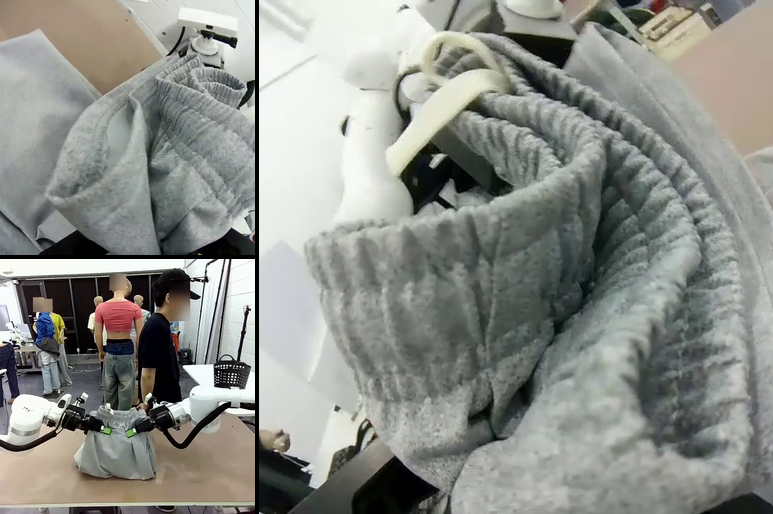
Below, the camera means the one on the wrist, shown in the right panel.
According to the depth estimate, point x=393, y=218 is 0.60 m from the camera.
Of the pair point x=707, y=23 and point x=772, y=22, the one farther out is point x=707, y=23.
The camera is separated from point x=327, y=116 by 3.25 m.
